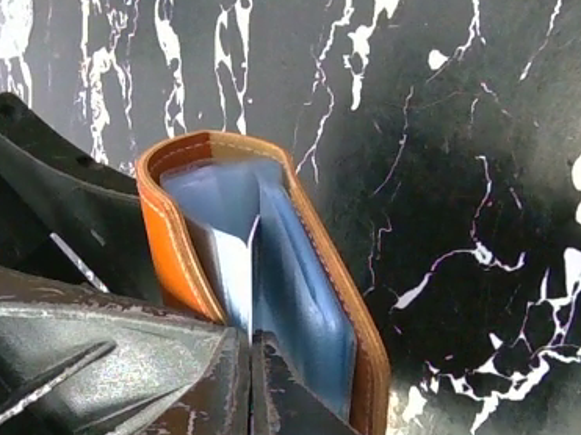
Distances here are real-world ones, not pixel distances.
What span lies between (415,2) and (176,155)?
84 mm

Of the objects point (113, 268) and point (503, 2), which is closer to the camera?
point (503, 2)

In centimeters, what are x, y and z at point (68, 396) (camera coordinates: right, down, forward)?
(-6.2, 5.0, 16.5)

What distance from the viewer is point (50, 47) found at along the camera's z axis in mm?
418

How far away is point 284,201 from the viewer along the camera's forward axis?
0.155 m

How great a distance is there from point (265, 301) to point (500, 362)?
77mm

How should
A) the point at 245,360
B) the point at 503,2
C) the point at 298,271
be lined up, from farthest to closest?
1. the point at 503,2
2. the point at 298,271
3. the point at 245,360

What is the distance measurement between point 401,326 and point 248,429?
0.127 meters

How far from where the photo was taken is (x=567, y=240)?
159mm

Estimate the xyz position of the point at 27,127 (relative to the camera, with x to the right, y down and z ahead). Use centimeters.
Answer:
(-9.2, -3.1, 21.2)

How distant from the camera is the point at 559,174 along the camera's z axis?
0.159 meters

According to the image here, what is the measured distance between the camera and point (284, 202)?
15.5 cm

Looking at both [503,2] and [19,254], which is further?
[19,254]

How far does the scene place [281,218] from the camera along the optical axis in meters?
0.151

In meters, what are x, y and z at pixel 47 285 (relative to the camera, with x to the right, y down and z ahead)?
(-0.062, 0.017, 0.152)

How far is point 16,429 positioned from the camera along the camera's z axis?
0.164m

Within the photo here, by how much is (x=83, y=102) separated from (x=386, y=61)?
250mm

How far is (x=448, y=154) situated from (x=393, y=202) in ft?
0.086

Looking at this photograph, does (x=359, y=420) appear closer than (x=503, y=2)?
Yes

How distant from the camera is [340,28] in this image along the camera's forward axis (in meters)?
0.211

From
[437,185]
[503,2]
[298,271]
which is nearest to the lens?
[298,271]

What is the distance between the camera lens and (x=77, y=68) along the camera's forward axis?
38.7 centimetres

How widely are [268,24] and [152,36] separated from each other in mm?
93
